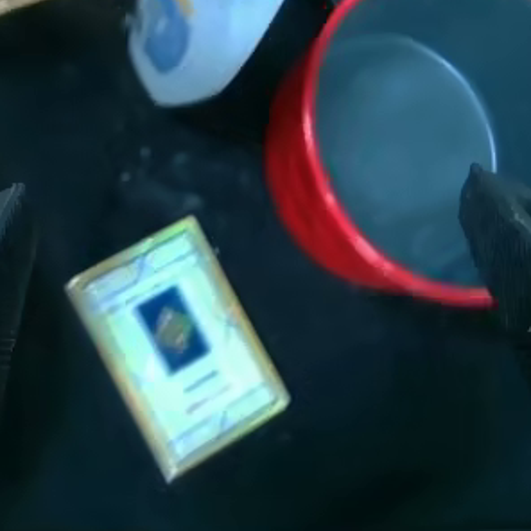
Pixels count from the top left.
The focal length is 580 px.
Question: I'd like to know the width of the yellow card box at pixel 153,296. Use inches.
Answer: ~2.5 in

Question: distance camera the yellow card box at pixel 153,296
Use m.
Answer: ~0.256 m

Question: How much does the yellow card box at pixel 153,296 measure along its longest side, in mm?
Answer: ~96 mm

